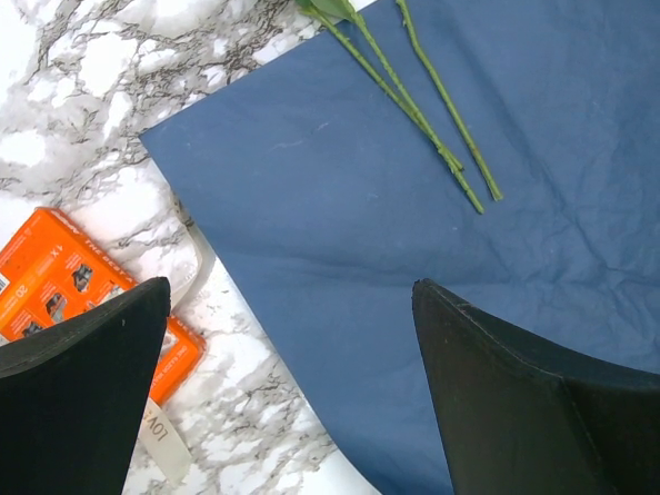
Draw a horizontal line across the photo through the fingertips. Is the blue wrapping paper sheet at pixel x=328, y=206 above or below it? Above.
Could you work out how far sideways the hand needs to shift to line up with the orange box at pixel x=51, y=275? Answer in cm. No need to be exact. Left 20 centimetres.
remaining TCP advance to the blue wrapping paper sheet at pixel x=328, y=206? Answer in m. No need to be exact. Roughly 0.17 metres.
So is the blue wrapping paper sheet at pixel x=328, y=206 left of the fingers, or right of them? Right.
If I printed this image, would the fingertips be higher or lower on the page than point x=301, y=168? Lower.
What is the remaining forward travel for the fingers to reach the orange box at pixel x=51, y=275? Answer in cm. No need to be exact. Roughly 12 centimetres.
